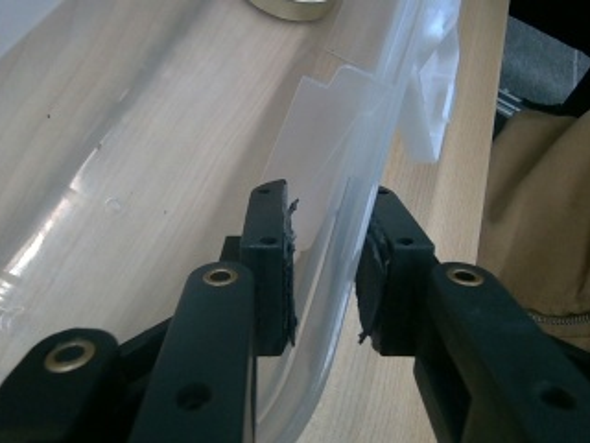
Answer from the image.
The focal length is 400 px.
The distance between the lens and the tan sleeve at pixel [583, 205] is 0.25 m.
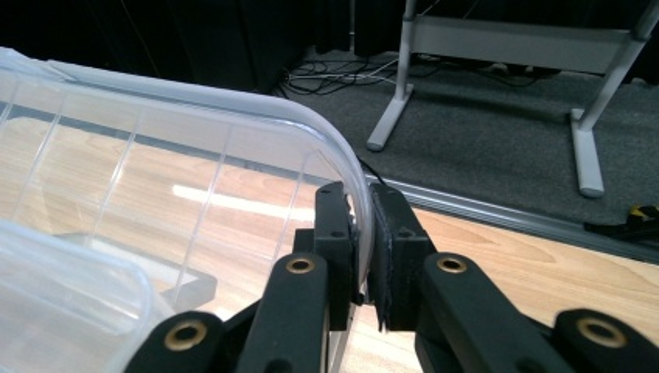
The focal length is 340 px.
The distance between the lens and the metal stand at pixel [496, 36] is 1.28 m.
